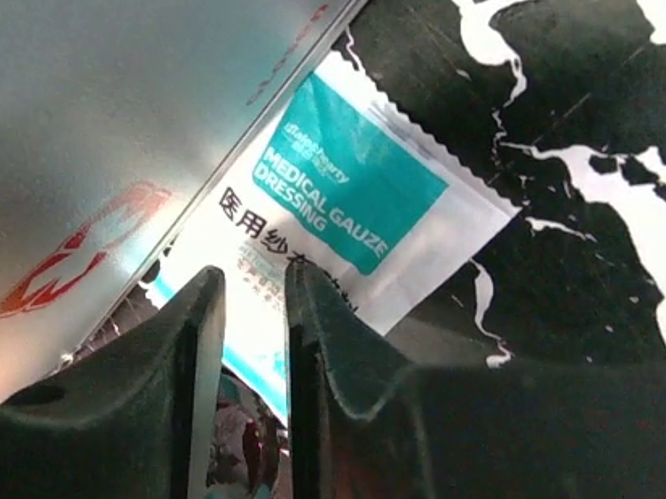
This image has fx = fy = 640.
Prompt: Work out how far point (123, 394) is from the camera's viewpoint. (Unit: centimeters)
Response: Roughly 7.1 cm.

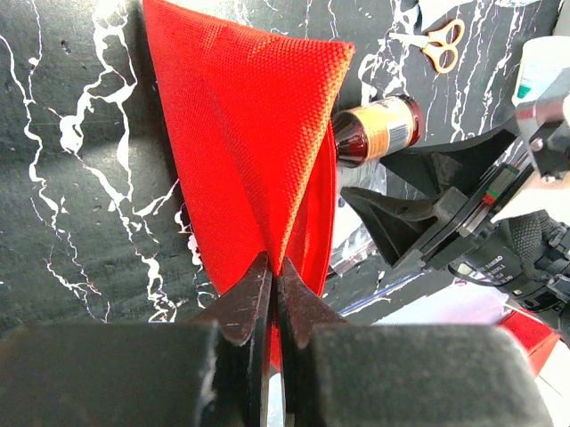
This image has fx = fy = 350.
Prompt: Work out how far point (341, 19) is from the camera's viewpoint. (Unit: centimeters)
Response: Roughly 24.5 cm.

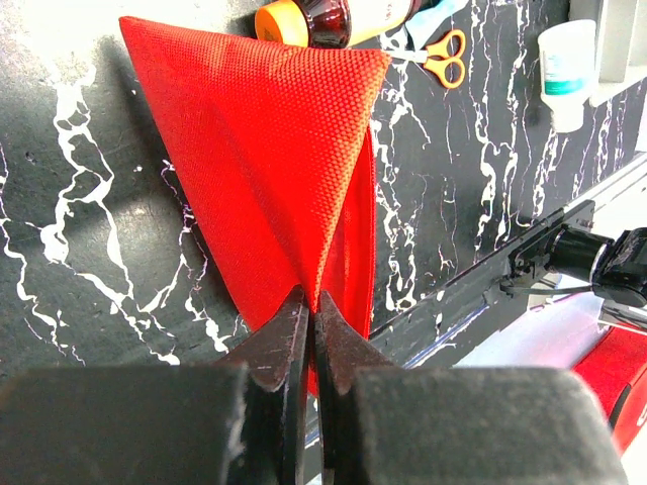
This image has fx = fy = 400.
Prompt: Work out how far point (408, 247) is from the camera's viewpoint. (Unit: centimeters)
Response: Roughly 36.7 cm.

